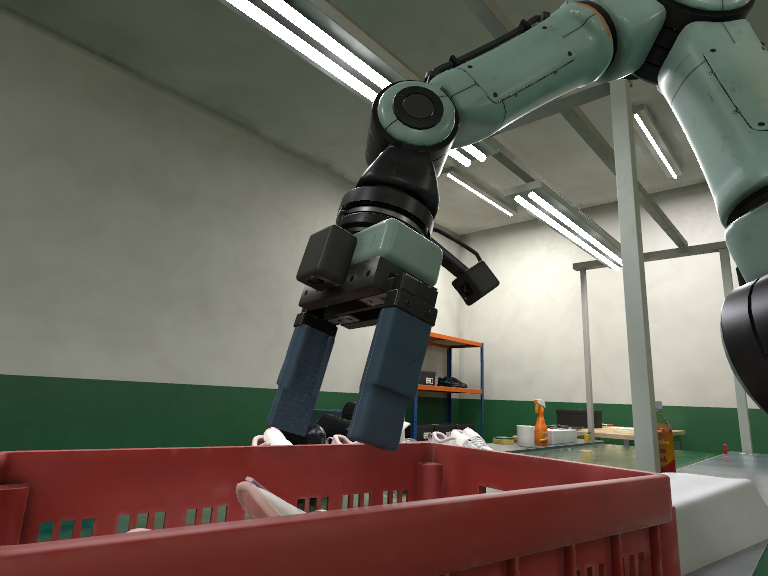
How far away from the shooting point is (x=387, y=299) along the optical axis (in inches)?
11.09

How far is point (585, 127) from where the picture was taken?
1642 mm

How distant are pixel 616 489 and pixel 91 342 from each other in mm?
3221

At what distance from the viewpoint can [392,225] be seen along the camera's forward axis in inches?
11.91

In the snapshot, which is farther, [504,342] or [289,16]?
[504,342]

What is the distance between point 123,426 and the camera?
117.11 inches

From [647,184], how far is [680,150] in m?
0.640

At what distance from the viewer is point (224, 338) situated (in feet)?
11.662

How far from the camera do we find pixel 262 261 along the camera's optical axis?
388.2 cm

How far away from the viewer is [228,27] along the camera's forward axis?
2.836 metres

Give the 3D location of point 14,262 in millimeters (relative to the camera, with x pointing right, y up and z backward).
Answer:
(-1995, 138, -2663)

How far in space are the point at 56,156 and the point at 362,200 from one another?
3.247m

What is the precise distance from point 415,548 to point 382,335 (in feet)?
0.371

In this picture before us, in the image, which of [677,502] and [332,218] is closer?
[677,502]

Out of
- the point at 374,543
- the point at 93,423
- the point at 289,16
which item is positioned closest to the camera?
the point at 374,543

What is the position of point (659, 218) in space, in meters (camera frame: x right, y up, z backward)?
(1.336, 0.337, -2.392)

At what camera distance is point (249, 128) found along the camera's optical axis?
3.903 meters

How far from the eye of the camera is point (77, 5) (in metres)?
2.718

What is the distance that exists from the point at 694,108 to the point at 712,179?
6.4 centimetres

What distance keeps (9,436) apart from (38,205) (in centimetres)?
125.4

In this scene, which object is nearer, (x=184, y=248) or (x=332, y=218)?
(x=184, y=248)

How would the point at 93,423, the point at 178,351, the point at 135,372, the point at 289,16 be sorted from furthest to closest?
the point at 178,351, the point at 135,372, the point at 93,423, the point at 289,16

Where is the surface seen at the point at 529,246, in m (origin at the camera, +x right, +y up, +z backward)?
(1.628, 0.464, -5.520)
